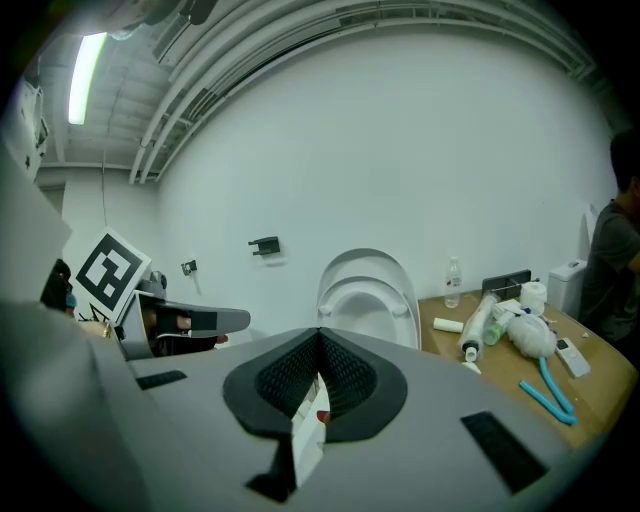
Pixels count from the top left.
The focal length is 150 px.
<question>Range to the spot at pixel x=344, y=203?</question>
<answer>about 73.2 cm</answer>
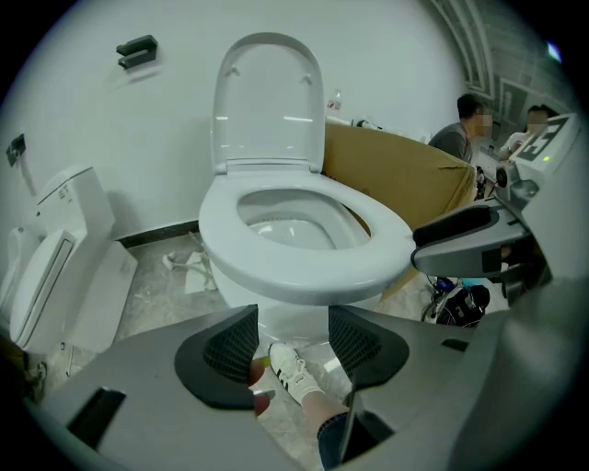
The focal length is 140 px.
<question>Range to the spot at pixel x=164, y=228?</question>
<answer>about 68.8 cm</answer>
